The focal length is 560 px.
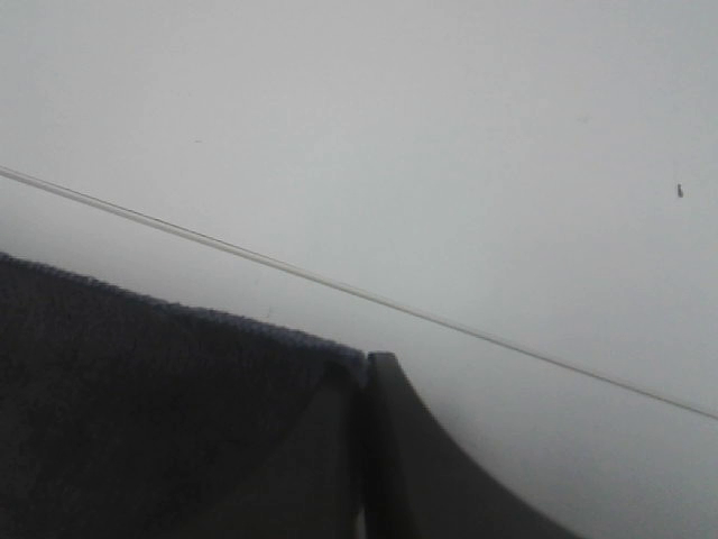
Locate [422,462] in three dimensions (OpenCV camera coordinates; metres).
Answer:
(0.009, 0.029, 0.077)

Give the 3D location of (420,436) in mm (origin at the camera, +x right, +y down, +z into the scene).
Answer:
(9, 28, 84)

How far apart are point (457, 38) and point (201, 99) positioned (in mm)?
120

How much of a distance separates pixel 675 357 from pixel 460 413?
0.073 metres

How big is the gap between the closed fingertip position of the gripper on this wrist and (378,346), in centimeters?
5.9

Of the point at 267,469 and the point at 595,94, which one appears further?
the point at 595,94

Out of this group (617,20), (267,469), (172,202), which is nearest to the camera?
(267,469)

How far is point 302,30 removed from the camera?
0.855ft

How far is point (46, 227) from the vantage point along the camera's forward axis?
200 mm

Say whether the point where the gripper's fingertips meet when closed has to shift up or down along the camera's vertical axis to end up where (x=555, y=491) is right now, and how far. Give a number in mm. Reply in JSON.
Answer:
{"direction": "down", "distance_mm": 35}

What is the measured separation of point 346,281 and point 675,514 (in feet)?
0.380

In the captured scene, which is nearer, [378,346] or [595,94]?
[378,346]

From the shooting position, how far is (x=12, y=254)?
19.3cm

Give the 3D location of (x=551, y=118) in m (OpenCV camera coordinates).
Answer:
(0.081, -0.056, 0.239)

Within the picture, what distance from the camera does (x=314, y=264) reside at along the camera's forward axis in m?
0.195

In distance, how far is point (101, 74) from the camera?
0.243 metres

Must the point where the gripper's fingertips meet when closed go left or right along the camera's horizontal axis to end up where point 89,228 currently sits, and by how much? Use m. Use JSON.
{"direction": "left", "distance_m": 0.096}

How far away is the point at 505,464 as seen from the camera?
6.29 inches

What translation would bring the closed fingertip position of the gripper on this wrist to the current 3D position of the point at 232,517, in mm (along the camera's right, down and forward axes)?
(-14, -1, -57)

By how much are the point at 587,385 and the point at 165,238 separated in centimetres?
14.8

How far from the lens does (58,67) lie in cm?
24.3

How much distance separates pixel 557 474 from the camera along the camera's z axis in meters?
0.159

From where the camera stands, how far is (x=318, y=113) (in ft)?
0.775

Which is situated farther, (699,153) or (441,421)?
(699,153)

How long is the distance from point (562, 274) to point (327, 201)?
88 millimetres

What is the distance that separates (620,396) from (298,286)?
4.19 inches

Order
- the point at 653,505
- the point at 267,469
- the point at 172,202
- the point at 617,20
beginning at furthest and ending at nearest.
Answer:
the point at 617,20 → the point at 172,202 → the point at 653,505 → the point at 267,469
